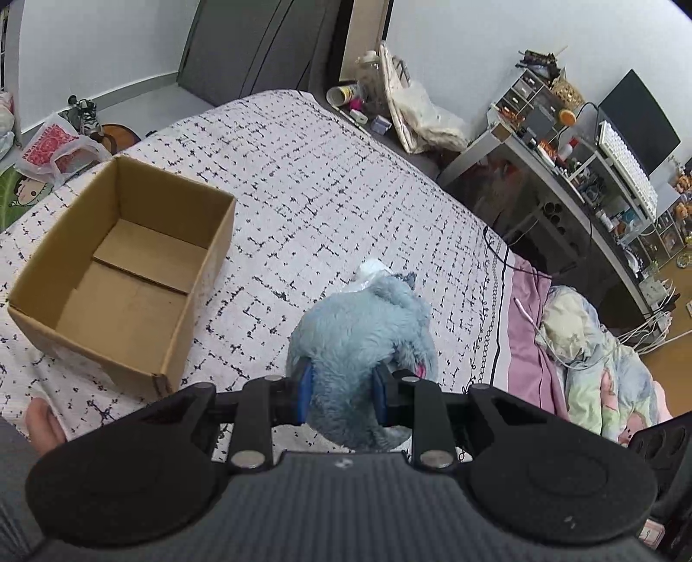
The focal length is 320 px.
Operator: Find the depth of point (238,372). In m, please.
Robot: Approx. 0.30 metres.
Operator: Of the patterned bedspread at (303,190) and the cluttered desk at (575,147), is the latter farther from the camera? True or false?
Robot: True.
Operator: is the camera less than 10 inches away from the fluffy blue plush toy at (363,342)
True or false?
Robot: True.
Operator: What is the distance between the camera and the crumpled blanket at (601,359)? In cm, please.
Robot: Approx. 55 centimetres.
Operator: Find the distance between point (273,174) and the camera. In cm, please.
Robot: Approx. 47 centimetres.
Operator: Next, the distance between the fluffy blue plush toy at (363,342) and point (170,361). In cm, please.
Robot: Approx. 14 centimetres.
